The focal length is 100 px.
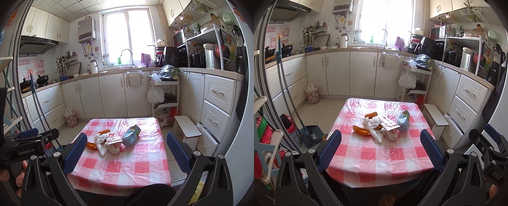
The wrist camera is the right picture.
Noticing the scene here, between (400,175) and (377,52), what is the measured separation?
1283 mm

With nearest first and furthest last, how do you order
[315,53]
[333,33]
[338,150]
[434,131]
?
[338,150] → [434,131] → [315,53] → [333,33]

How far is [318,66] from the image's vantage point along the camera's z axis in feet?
3.855

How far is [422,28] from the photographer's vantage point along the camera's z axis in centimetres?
135.5

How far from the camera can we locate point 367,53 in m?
1.165

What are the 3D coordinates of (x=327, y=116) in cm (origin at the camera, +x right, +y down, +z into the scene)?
(-67.9, 17.2, 111.5)

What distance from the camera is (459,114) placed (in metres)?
0.679

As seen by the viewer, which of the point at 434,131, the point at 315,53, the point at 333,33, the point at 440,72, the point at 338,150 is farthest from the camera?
the point at 333,33

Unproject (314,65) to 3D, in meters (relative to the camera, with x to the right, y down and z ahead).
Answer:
(-1.003, -0.564, 1.154)

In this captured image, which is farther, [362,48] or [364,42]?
[364,42]

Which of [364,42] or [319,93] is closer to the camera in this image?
[319,93]

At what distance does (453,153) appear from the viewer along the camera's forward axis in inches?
2.25

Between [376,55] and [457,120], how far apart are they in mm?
1212

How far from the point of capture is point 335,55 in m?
1.130

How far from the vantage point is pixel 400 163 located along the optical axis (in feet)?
0.983

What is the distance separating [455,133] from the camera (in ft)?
2.195

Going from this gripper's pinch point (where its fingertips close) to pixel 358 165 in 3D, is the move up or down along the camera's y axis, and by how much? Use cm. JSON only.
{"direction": "down", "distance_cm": 18.0}

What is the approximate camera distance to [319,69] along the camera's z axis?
1198mm

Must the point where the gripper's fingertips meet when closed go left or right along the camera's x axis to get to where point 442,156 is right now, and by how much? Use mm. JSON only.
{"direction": "right", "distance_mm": 53}

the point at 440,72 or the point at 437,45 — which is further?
the point at 437,45

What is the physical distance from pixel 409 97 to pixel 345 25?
1.726 metres

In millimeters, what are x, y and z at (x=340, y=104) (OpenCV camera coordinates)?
(-602, 23, 1383)

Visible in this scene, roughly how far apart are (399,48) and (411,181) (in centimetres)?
175.8

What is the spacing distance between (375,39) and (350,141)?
70.04 inches

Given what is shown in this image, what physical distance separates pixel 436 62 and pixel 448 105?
1.901 feet

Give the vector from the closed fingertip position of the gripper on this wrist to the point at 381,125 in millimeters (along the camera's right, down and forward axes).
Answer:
(4, 70, 304)

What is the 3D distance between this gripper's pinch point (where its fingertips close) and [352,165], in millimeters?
249
